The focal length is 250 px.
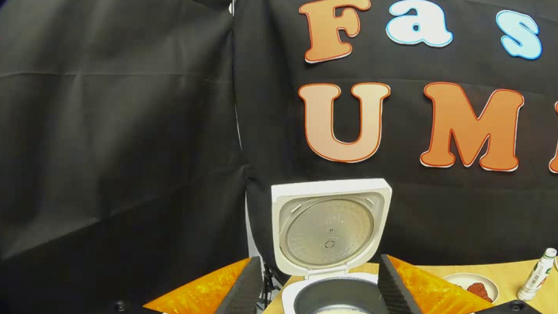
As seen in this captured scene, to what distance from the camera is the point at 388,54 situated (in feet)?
2.38

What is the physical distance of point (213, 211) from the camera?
87.0cm

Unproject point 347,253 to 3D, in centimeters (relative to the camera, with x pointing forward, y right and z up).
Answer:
(48.1, 14.0, -23.9)

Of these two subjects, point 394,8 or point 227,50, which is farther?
point 227,50

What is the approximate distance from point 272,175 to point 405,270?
911mm

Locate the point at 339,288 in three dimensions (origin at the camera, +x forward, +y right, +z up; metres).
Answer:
(0.493, 0.129, -0.353)

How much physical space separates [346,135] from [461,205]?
0.50m

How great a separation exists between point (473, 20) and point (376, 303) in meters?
1.06

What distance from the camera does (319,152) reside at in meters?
0.90

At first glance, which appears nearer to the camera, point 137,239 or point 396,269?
point 396,269

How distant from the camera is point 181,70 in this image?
752 mm

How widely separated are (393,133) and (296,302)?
64.2 centimetres

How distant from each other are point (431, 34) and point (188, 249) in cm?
117.2

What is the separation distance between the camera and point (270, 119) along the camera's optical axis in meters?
0.99

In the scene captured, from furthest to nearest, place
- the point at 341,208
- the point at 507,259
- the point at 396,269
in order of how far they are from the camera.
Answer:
the point at 507,259 → the point at 341,208 → the point at 396,269

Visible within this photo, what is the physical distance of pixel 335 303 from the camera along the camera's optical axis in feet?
1.67

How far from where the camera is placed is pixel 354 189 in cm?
41.4

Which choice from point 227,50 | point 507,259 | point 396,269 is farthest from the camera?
point 227,50

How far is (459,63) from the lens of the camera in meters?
0.61

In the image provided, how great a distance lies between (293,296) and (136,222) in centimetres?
46.0

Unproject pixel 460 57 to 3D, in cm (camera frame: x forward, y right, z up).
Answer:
(60.0, 58.8, 38.8)

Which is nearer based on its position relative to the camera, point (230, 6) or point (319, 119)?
point (319, 119)

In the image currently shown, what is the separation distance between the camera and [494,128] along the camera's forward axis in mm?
571
